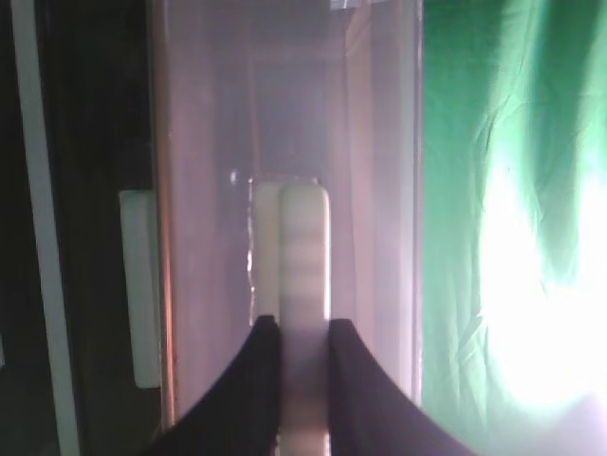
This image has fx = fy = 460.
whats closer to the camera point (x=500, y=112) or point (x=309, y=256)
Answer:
Point (x=309, y=256)
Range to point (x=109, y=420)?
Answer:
About 0.279 meters
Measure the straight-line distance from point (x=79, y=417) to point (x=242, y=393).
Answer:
About 0.252 meters
